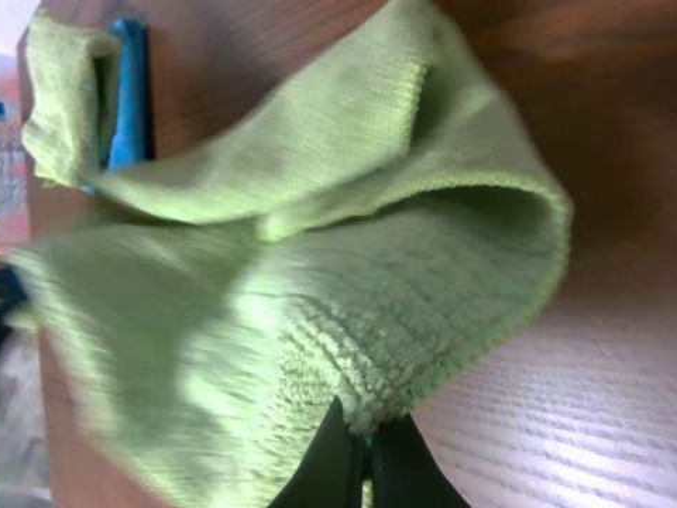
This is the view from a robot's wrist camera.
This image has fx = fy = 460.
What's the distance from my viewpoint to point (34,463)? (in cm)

104.3 centimeters

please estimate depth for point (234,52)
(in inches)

12.9 inches

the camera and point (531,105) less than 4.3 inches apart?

no

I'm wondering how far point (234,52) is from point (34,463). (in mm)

1114 millimeters

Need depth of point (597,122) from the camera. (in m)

0.161 meters

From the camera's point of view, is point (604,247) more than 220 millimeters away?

no

